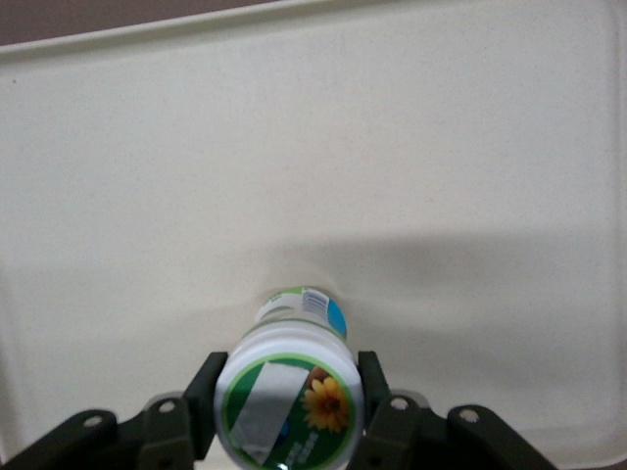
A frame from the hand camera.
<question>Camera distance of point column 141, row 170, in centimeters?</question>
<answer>About 21.1 cm</answer>
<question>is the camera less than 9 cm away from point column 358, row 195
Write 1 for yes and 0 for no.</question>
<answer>0</answer>
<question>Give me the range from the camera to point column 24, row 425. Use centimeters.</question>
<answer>About 23.5 cm</answer>
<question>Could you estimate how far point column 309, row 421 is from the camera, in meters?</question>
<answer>About 0.130 m</answer>
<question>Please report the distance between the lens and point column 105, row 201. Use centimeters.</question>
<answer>About 21.4 cm</answer>
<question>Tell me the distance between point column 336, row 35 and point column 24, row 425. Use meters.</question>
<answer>About 0.299 m</answer>
